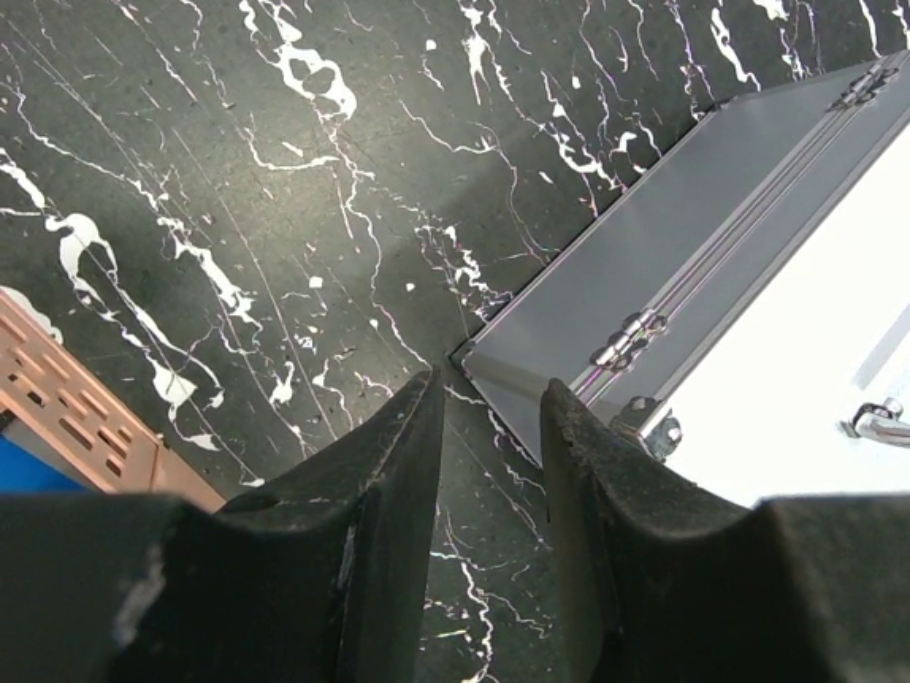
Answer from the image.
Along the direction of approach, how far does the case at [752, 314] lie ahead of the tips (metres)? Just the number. 0.059
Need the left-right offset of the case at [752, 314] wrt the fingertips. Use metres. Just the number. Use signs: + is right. 0.093
